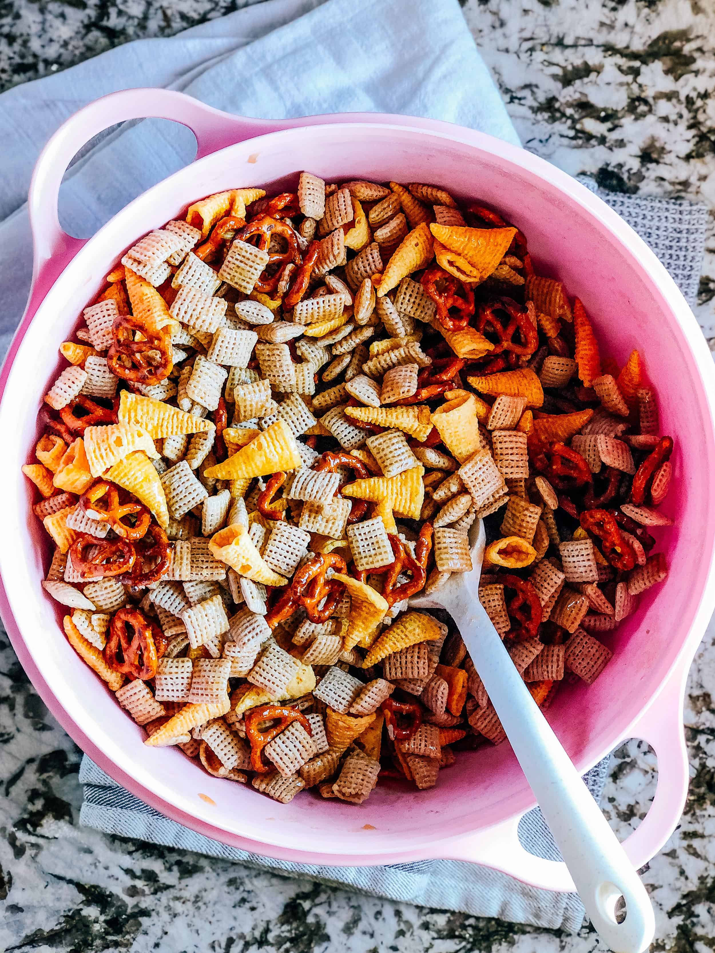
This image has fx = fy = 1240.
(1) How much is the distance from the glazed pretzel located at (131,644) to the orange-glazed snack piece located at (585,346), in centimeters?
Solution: 21.3
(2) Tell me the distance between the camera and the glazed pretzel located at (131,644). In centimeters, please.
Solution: 47.2
